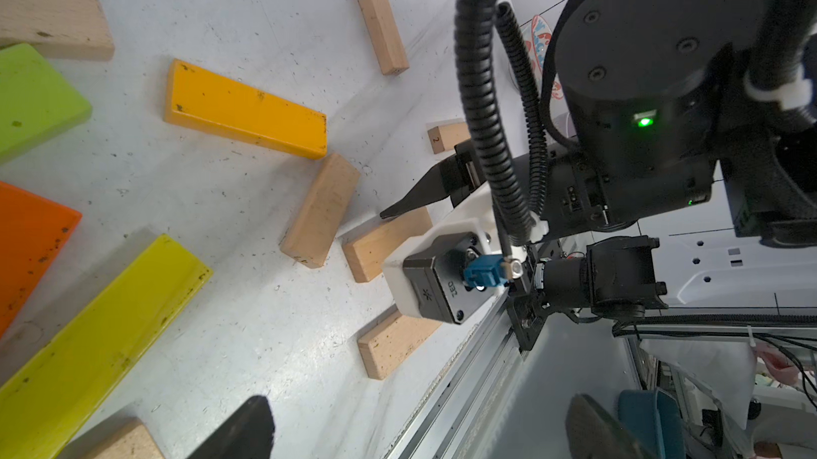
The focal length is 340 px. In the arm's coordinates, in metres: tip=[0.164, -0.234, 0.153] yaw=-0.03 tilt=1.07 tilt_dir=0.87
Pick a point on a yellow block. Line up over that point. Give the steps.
Yellow block: at (18, 431)
Going straight down, the gripper lands at: (223, 370)
Offset right in the image: about -0.071 m
Offset up in the image: about -0.011 m
Image right, in the arm's axes = (cos(yaw), sin(yaw)) = (cos(-0.03), sin(-0.03)) = (1.000, -0.030)
Image up, in the arm's axes = (-sin(yaw), cos(yaw)) = (0.030, 1.000)
Move = offset right * image right + offset up * image up = -0.071 * (1.000, -0.030) + (-0.011) * (0.030, 1.000) = (-0.071, -0.009) m
Target = tip + move = (0.164, -0.234) + (-0.071, -0.009) = (0.093, -0.243) m
Distance to move = sqrt((-0.071)^2 + (-0.009)^2) = 0.072 m
Already lined up (within 0.02 m)? 0.072 >= 0.02, so no
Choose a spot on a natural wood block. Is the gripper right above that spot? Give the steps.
Natural wood block: at (366, 251)
Going straight down, the gripper lands at: (223, 370)
Offset right in the image: about 0.083 m
Offset up in the image: about 0.072 m
Image right, in the arm's axes = (cos(yaw), sin(yaw)) = (cos(-0.03), sin(-0.03)) = (1.000, -0.030)
Image up, in the arm's axes = (-sin(yaw), cos(yaw)) = (0.030, 1.000)
Move = offset right * image right + offset up * image up = 0.083 * (1.000, -0.030) + 0.072 * (0.030, 1.000) = (0.085, 0.070) m
Target = tip + move = (0.164, -0.234) + (0.085, 0.070) = (0.249, -0.164) m
Distance to move = sqrt(0.085^2 + 0.070^2) = 0.110 m
Lined up (within 0.02 m)? 0.110 >= 0.02, so no
